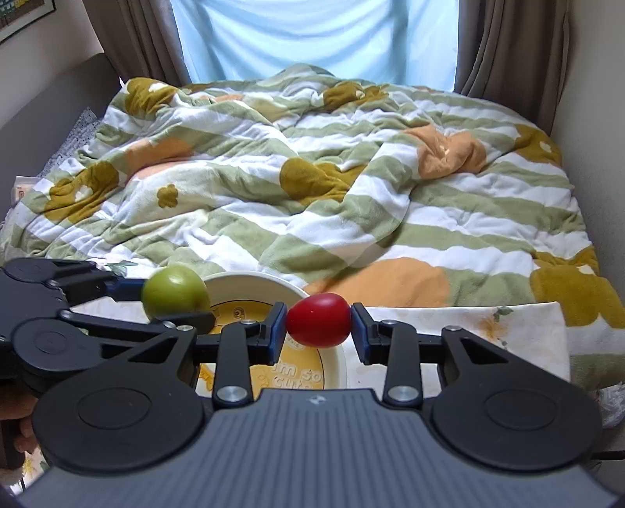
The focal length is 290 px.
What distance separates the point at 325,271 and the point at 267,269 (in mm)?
95

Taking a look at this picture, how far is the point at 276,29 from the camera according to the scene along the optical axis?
1059 mm

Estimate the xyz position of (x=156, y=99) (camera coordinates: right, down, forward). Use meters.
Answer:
(-0.543, -0.478, 0.799)

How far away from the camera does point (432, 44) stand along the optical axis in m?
0.97

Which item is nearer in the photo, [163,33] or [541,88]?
[541,88]

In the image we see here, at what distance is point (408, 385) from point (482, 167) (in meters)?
0.73

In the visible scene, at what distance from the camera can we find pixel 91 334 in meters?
0.12

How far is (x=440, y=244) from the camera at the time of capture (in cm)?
51.3

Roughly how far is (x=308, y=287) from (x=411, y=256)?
0.624 feet

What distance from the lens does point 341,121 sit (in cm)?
81.9

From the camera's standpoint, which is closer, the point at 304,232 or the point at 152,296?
the point at 152,296

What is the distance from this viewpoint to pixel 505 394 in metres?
0.05

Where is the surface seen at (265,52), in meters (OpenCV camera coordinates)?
(-0.237, -0.884, 1.152)

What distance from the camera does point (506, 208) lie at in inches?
21.59

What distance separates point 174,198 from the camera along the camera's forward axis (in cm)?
64.7

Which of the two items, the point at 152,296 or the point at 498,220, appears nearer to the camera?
the point at 152,296

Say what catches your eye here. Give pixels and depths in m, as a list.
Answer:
- red egg-shaped fruit [318, 319]: 0.129 m
- white floral cloth [508, 328]: 0.232 m

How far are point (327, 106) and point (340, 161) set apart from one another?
30.1 centimetres
